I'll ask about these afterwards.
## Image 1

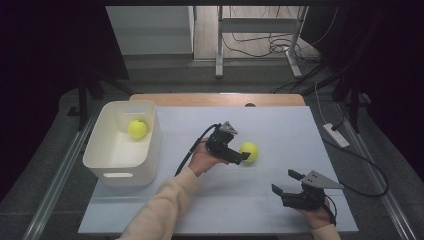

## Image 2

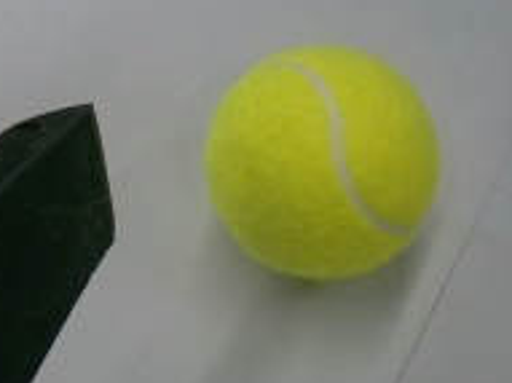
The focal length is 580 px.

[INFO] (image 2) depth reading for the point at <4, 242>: 73 mm
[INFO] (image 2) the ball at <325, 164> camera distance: 138 mm
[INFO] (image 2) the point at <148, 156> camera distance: 206 mm
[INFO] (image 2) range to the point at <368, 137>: 139 mm
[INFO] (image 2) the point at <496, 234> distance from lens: 198 mm
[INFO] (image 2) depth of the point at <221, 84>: 224 mm
